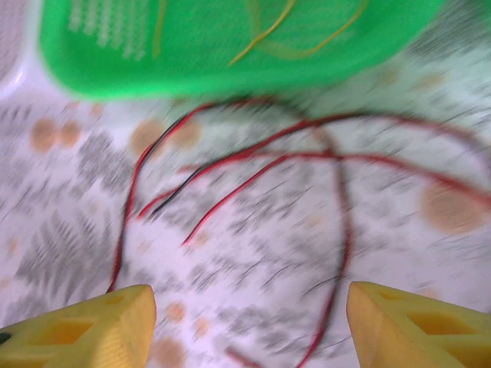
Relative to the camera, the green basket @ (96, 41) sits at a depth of 24.0 centimetres.
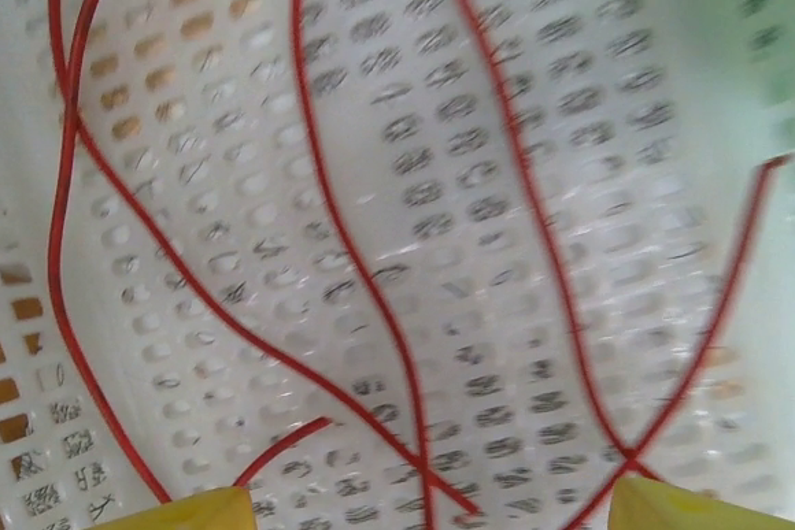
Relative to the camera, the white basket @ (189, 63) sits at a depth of 15.2 centimetres.
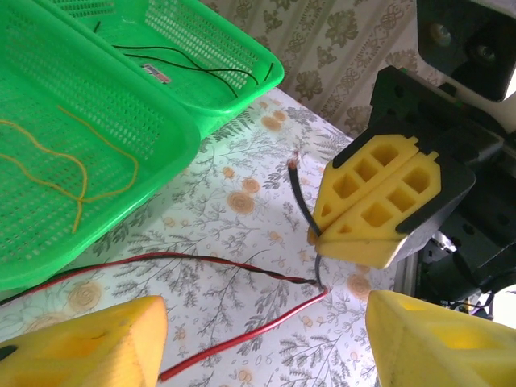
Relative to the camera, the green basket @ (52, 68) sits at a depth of 39.4 centimetres.
